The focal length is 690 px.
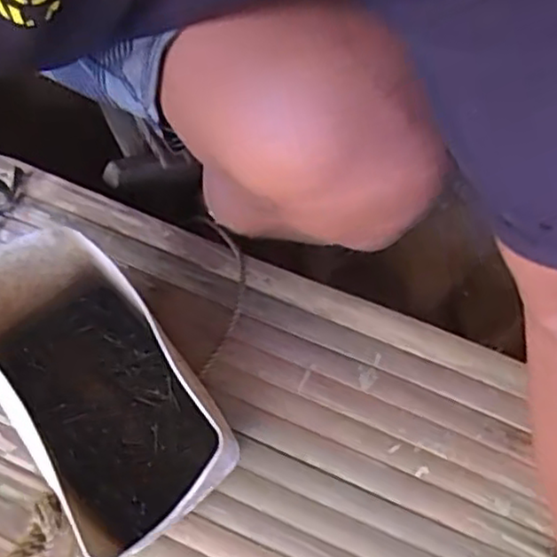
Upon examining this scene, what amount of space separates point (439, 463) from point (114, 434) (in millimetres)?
236

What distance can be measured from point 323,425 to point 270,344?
0.240ft

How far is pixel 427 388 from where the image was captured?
1.721 feet

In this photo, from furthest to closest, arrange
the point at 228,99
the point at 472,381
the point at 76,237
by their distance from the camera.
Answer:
the point at 472,381, the point at 76,237, the point at 228,99

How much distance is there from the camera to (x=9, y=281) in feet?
1.496

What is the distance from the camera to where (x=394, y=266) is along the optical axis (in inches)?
28.24

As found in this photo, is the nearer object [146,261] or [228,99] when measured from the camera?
[228,99]

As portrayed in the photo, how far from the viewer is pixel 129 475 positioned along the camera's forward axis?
47.6cm

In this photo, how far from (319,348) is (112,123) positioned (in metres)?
0.282

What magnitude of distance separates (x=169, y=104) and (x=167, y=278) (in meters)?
0.212

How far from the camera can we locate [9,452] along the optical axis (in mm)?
497

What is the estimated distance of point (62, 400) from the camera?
49.3cm

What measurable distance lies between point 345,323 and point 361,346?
0.84 inches

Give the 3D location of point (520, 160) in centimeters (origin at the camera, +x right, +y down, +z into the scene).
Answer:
(7.7, -3.7, 22.8)

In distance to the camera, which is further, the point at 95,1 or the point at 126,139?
the point at 126,139

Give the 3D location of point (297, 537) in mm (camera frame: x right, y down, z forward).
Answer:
(13, 182, 482)

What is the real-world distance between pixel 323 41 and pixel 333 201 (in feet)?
0.208

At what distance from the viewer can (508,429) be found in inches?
20.18

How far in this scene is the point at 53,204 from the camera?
574mm

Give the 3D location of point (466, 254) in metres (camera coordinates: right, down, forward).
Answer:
(0.196, -0.025, 0.738)

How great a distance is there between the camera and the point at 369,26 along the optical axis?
0.273 m

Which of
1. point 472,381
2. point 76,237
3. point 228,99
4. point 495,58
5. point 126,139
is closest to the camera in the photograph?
point 495,58

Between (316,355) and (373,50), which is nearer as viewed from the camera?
(373,50)
